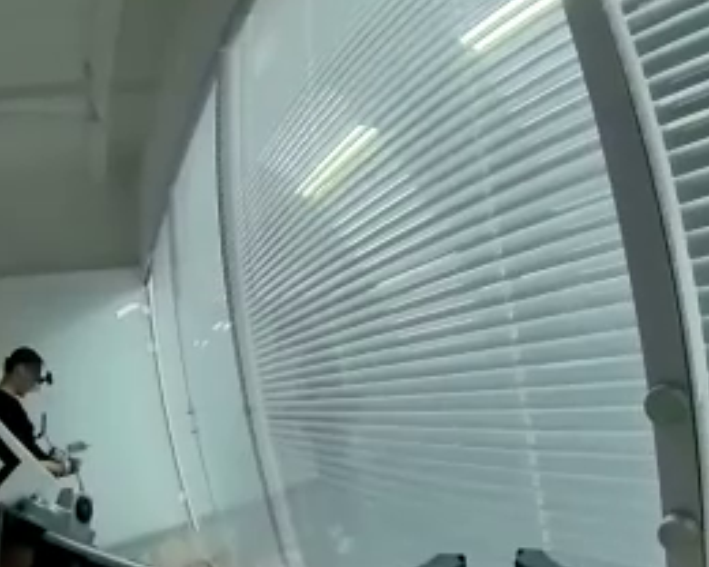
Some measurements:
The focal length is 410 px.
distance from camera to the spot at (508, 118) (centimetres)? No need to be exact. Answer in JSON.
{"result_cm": 41}
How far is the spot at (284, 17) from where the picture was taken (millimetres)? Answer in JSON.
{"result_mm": 938}
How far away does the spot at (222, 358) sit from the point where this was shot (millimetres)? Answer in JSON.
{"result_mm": 1339}
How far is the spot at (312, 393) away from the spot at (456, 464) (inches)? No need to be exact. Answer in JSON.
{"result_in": 16}
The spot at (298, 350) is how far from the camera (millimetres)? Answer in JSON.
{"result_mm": 861}
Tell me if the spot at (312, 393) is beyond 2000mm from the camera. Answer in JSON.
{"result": false}
